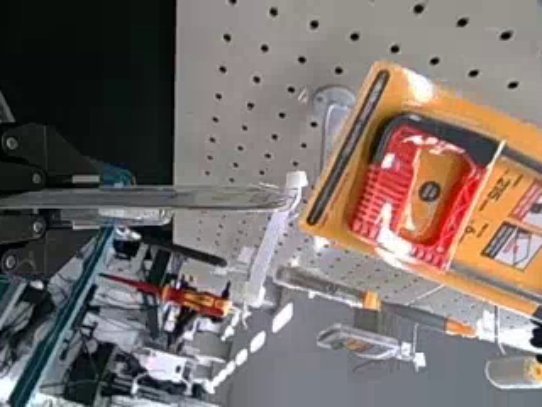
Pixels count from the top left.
Input: Which of the spot at <244, 150> and the spot at <400, 129> is the camera farther from?
Output: The spot at <244, 150>.
Input: The orange package at <427, 192> from the spot at <468, 41>, distance, in inches?
Output: About 4.0 inches.
Input: Is the orange package at <427, 192> more than 4 inches from where the picture was taken?
Output: Yes.
